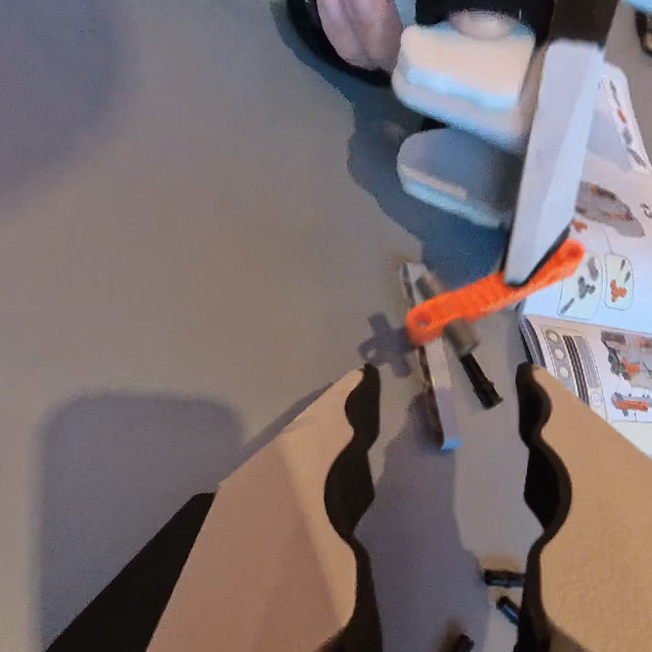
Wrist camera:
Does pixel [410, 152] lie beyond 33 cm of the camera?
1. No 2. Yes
1. No
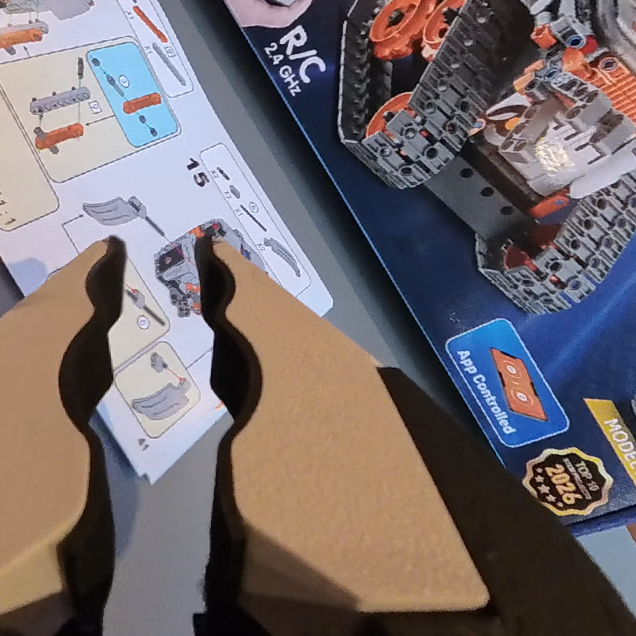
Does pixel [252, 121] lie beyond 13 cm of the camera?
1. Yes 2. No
1. Yes
